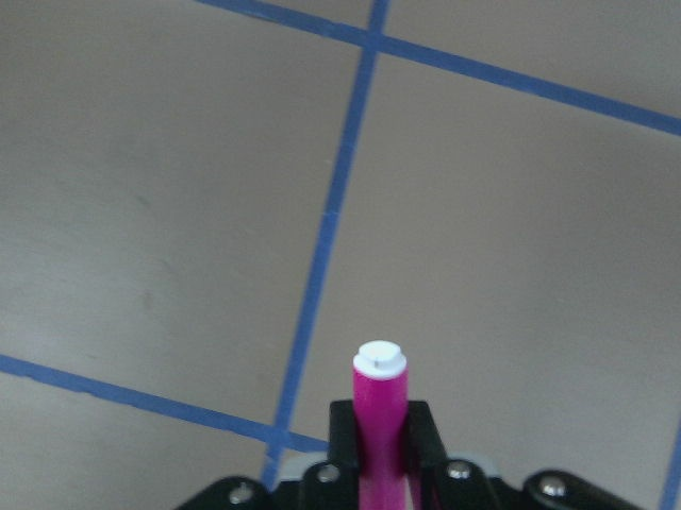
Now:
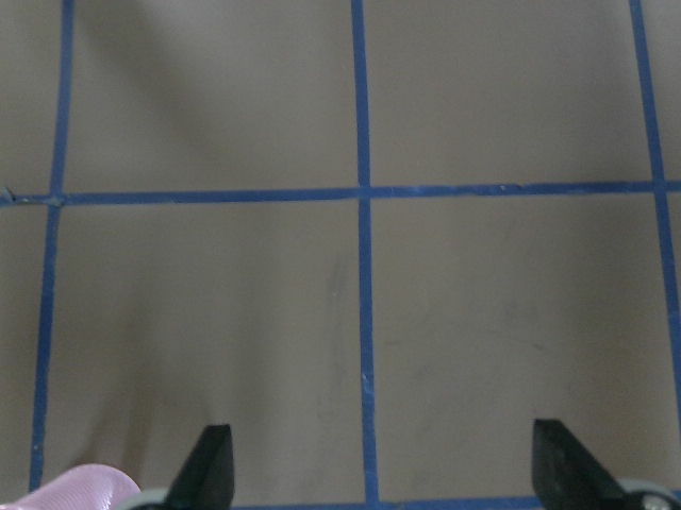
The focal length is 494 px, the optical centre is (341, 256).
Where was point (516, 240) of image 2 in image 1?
[158, 59]
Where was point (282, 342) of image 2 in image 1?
out of view
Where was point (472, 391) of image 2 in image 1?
[42, 232]
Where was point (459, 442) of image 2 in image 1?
[6, 287]
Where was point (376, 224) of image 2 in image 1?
out of view
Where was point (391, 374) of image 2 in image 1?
out of view
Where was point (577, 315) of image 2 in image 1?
[205, 176]
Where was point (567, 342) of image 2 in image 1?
[181, 207]
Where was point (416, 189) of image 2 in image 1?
out of view
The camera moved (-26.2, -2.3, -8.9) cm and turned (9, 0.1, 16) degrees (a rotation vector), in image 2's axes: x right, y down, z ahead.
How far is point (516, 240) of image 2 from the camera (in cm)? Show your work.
In image 1: (158, 59)
Lens distortion: small
Without the rotation = (158, 59) rotated by (-9, -0.1, -16) degrees = (129, 198)
Parallax in x = 129 − 516 = -387 px
Pixels from centre = 129 − 341 = -212 px
Depth = (focal length × move right − pixels from centre × move ahead) ÷ parallax = (494 × (-26.2) − (-212) × (-8.9)) ÷ (-387) = (-12942.8 − 1886.8) ÷ (-387) = -14829.6 ÷ (-387) = 38.3 cm
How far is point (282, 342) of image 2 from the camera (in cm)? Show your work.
In image 1: out of view, so can't triangulate
Estimated depth ≈ 37.1 cm
